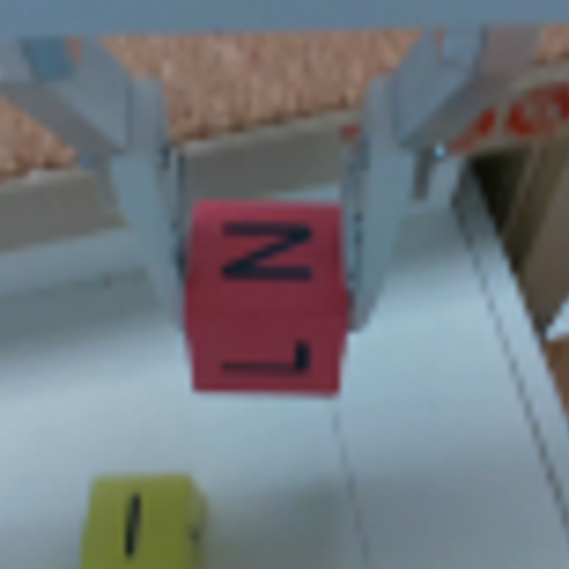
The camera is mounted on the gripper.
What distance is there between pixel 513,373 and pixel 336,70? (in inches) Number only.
5.6

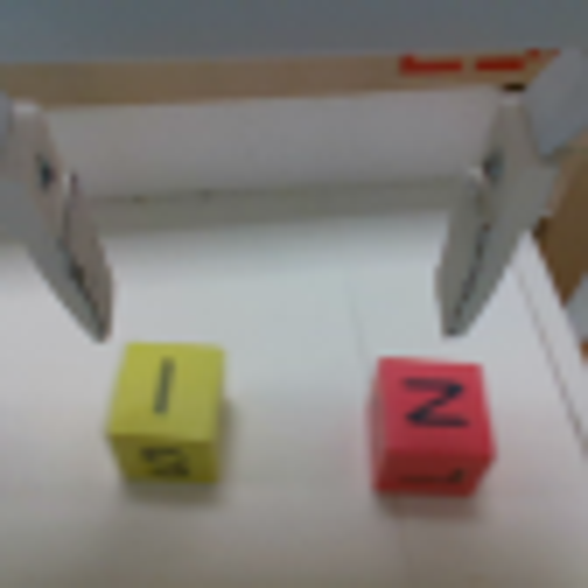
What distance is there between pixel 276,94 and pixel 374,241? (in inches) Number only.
3.3

